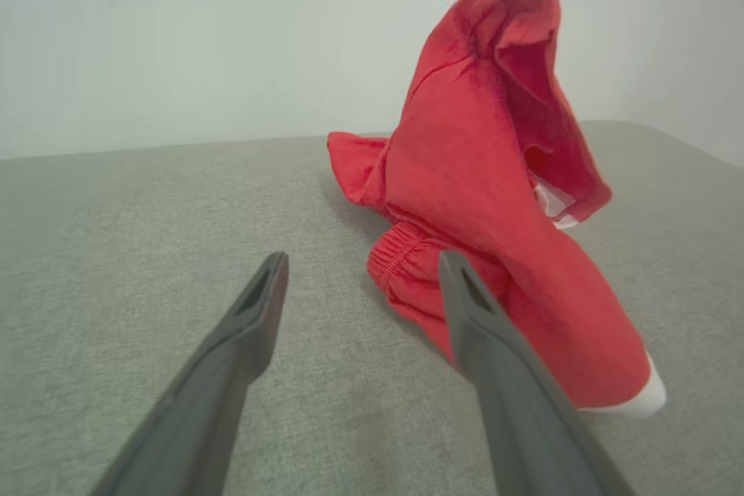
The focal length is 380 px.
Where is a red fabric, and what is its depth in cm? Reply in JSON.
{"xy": [486, 138], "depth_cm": 17.7}
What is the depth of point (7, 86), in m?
0.42
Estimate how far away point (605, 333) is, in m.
0.14
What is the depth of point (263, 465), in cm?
14.3
